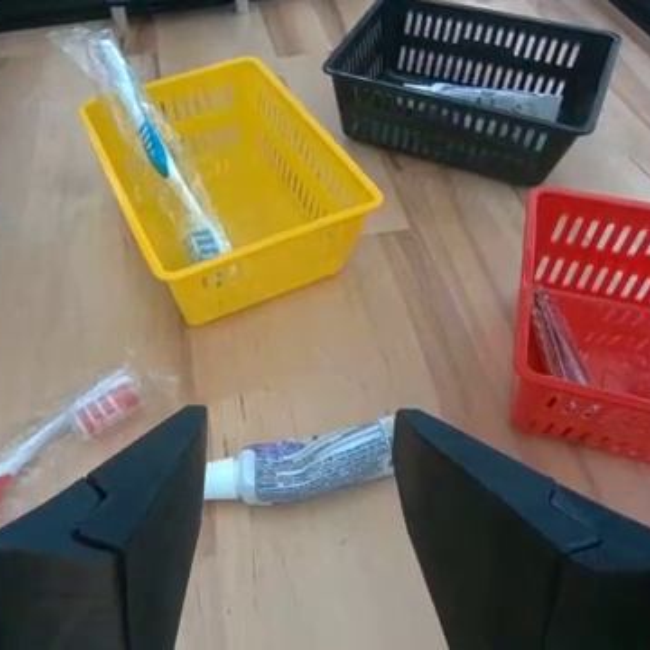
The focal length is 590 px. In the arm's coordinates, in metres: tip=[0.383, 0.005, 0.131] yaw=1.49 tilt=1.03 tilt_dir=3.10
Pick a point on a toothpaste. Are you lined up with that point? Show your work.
Toothpaste: pixel (291, 470)
Spot straight below the gripper: (305, 613)
Offset right in the picture ≈ -0.004 m
Offset up in the picture ≈ 0.050 m
Picture right, in the arm's axes = (cos(yaw), sin(yaw)) = (cos(1.49), sin(1.49)) = (0.081, 0.997)
Picture up, in the arm's axes = (-sin(yaw), cos(yaw)) = (-0.997, 0.081)
Move = offset right * picture right + offset up * picture up = -0.004 * (0.081, 0.997) + 0.050 * (-0.997, 0.081) = (-0.050, 0.000) m
Target = tip + move = (0.383, 0.005) + (-0.050, 0.000) = (0.333, 0.005) m
Length of the move = sqrt((-0.050)^2 + 0.000^2) = 0.050 m
Lined up (within 0.02 m)? 0.050 >= 0.02, so no
